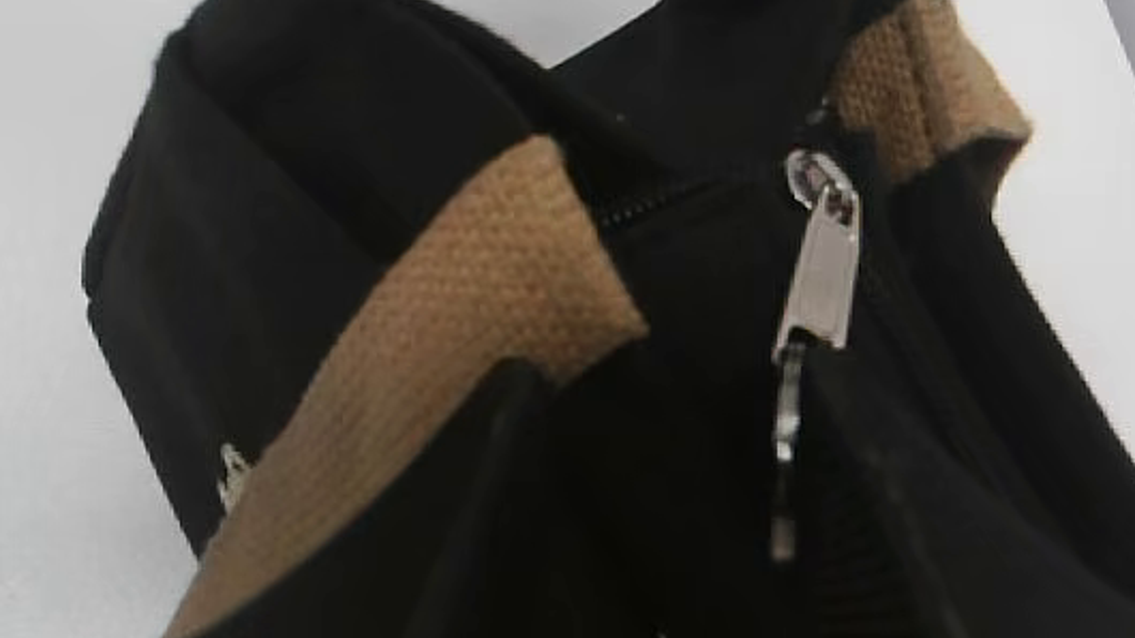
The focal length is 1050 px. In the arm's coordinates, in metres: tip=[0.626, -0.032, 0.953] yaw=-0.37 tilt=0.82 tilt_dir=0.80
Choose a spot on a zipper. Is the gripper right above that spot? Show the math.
Zipper: pixel (707, 189)
Spot straight below the gripper: (680, 445)
Error right in the picture ≈ -0.001 m
Error up in the picture ≈ 0.027 m
Picture right, in the arm's axes = (cos(yaw), sin(yaw)) = (cos(-0.37), sin(-0.37)) = (0.932, -0.362)
Picture up, in the arm's axes = (-sin(yaw), cos(yaw)) = (0.362, 0.932)
Move = error right * picture right + error up * picture up = -0.001 * (0.932, -0.362) + 0.027 * (0.362, 0.932) = (0.009, 0.026) m
Goal = tip + move = (0.626, -0.032) + (0.009, 0.026) = (0.635, -0.006) m
Length of the move = sqrt(0.009^2 + 0.026^2) = 0.028 m
Lined up (within 0.02 m)? 0.028 >= 0.02, so no
